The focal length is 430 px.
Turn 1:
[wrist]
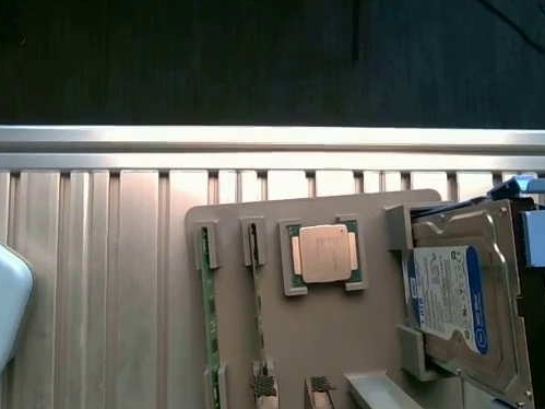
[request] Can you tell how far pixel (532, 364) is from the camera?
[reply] Approx. 192 mm.
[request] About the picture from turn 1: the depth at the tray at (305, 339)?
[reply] Approx. 333 mm.
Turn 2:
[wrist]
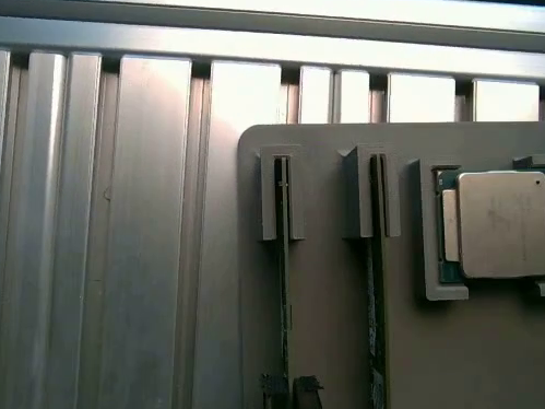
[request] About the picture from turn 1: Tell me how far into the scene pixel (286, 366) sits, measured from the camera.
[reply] Approx. 329 mm.
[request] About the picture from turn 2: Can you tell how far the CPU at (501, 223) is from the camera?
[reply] Approx. 171 mm.
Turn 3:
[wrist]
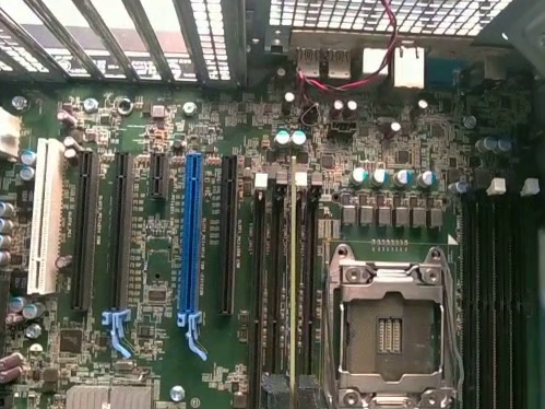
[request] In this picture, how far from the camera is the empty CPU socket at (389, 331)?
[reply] Approx. 248 mm.
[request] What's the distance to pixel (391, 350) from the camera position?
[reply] Approx. 246 mm.
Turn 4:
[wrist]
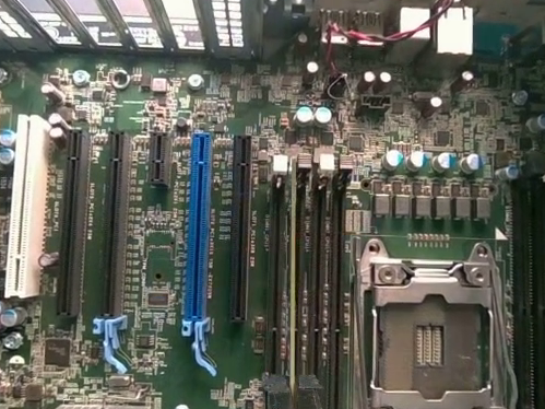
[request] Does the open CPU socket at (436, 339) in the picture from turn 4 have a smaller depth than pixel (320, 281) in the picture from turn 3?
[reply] Yes.
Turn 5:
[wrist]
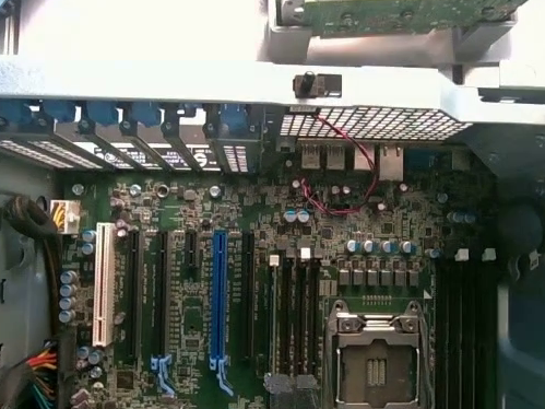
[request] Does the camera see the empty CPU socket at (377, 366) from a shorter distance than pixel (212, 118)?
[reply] No.
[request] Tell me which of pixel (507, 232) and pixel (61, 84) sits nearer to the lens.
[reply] Pixel (61, 84).
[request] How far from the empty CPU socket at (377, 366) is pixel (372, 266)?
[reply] Approx. 74 mm.
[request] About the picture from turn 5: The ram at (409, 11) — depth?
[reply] Approx. 291 mm.
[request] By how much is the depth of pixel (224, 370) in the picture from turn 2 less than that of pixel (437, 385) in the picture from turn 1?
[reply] 154 mm.
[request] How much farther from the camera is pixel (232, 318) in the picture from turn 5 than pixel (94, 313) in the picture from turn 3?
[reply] 69 mm.
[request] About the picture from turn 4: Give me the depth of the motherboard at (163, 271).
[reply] Approx. 213 mm.
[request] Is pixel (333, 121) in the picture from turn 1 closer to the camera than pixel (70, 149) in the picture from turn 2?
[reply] No.
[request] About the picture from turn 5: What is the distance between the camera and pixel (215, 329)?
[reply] Approx. 303 mm.
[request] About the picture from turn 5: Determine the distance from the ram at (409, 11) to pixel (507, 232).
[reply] Approx. 170 mm.
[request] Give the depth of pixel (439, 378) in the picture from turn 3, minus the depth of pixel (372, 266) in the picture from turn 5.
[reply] -77 mm.
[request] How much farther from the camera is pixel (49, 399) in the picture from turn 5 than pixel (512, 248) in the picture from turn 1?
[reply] 78 mm.
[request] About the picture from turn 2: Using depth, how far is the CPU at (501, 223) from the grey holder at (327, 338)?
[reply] Approx. 84 mm.
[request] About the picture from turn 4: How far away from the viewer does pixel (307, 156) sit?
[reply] Approx. 203 mm.
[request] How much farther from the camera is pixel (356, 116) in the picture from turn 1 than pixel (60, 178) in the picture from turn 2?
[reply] 1069 mm.
